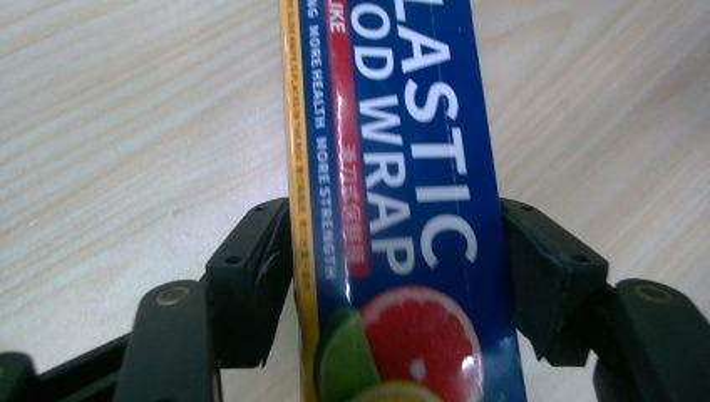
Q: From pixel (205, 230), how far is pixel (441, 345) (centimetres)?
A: Around 9.2 centimetres
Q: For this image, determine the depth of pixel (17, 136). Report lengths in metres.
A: Around 0.124 metres
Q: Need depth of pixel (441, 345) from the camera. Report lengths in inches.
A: Around 2.8 inches
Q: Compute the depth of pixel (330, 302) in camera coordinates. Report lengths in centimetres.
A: Around 7.2 centimetres
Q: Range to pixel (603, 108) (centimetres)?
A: Around 15.9 centimetres
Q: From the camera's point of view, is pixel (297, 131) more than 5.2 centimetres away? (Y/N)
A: Y
